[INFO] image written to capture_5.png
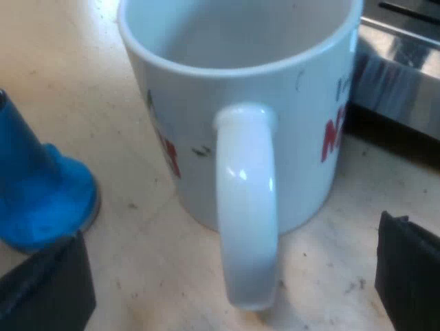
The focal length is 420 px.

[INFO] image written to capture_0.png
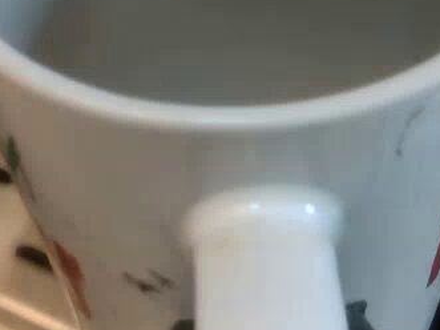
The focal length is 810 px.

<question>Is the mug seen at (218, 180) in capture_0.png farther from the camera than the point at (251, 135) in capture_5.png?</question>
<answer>no</answer>
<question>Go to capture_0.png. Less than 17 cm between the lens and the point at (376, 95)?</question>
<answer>yes</answer>
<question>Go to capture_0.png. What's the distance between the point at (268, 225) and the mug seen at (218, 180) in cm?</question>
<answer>roughly 0.8 cm</answer>
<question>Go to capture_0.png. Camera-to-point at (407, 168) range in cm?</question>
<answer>roughly 10.3 cm</answer>
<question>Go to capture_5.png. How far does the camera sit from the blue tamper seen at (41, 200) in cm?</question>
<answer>roughly 18.5 cm</answer>
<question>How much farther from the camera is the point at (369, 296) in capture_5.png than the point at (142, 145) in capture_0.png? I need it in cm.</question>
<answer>7.3 cm</answer>
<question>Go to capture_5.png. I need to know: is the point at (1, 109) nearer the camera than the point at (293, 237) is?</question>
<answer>yes</answer>
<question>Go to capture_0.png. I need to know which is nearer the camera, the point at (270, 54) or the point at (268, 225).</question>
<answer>the point at (268, 225)</answer>
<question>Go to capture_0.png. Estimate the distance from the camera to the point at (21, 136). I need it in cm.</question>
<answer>roughly 10.8 cm</answer>
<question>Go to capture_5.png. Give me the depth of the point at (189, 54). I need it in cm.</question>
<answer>roughly 18.1 cm</answer>
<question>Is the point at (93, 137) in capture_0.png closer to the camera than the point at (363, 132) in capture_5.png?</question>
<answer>yes</answer>
